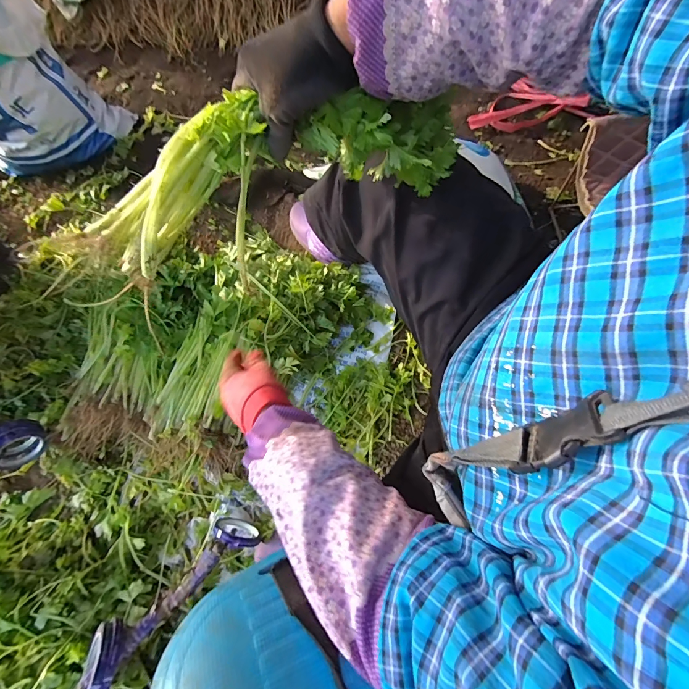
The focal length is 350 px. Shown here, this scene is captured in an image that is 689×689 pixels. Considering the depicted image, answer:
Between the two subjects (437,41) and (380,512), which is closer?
(437,41)

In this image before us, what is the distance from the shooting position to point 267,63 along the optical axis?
28.8 cm

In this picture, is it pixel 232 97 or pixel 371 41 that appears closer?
pixel 371 41

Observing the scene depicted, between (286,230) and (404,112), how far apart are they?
70.7 cm

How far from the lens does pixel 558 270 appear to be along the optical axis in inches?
8.12

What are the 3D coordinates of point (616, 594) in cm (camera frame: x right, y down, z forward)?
(9.9, 9.1, 12.6)

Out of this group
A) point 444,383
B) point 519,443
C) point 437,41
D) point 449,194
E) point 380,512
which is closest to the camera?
point 519,443

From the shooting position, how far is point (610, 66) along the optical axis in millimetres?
224

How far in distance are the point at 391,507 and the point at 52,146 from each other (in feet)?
4.621

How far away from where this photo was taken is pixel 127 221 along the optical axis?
1.101 feet

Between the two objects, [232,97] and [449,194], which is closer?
[232,97]

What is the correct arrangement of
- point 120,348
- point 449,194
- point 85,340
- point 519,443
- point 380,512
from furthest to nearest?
point 85,340, point 120,348, point 449,194, point 380,512, point 519,443

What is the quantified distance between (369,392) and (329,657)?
0.535 meters

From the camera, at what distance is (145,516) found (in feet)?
2.429

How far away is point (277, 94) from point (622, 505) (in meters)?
0.363

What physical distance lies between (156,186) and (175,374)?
480 mm

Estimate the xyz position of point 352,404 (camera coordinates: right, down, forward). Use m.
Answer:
(0.017, 0.134, 0.773)

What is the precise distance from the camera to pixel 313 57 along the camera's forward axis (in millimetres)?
271

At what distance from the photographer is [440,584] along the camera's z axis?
8.60 inches

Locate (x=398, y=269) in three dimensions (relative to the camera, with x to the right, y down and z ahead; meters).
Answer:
(0.074, -0.102, 0.473)

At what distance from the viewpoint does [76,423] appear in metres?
0.776

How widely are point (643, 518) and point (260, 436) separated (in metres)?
0.301

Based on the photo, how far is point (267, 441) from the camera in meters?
0.353
